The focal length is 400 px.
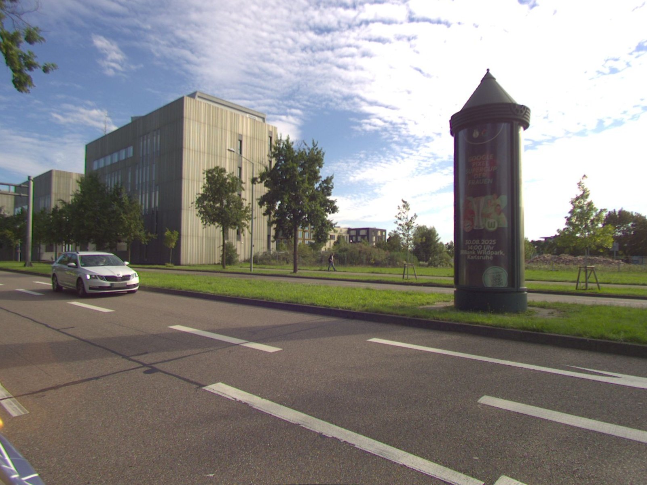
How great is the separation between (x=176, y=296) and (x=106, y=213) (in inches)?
1988

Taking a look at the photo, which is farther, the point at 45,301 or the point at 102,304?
the point at 45,301

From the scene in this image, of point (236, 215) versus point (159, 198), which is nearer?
point (236, 215)

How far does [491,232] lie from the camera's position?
8.56 metres

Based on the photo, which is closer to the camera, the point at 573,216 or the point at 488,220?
the point at 488,220

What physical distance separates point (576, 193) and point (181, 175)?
49742 mm

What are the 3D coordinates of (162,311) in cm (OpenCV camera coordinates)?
(-403, 167, 1005)

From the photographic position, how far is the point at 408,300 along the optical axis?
999 cm

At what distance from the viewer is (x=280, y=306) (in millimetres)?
10197

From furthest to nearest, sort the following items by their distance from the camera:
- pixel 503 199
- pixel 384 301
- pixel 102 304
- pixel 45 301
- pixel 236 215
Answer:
1. pixel 236 215
2. pixel 45 301
3. pixel 102 304
4. pixel 384 301
5. pixel 503 199

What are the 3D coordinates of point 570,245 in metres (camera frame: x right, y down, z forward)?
(11.89, 0.13, 19.62)

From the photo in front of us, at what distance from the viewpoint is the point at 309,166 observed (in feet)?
104

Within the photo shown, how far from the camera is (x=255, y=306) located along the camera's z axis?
1063 cm

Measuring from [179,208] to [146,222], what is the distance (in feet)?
32.5

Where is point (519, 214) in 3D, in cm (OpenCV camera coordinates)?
(410, -57, 852)

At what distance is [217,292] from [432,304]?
6.36 metres

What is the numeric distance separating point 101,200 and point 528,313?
2445 inches

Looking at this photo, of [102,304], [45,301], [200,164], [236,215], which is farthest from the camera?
[200,164]

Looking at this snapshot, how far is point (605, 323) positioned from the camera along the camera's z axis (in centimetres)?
646

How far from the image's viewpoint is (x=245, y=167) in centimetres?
6496

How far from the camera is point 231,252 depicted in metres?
56.3

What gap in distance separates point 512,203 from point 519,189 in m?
0.32

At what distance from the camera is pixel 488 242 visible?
8.56 metres
